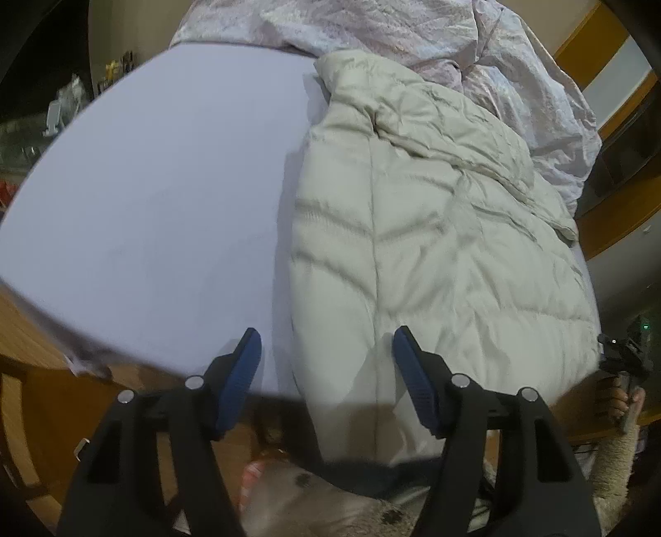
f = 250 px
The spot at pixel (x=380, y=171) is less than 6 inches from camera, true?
No.
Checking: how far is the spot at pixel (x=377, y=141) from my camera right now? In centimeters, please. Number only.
20.6
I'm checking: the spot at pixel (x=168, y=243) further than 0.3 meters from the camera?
No.
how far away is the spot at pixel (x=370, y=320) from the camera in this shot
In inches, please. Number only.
5.1
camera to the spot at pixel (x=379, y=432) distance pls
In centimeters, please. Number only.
10.9
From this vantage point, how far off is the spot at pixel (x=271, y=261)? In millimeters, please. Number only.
164
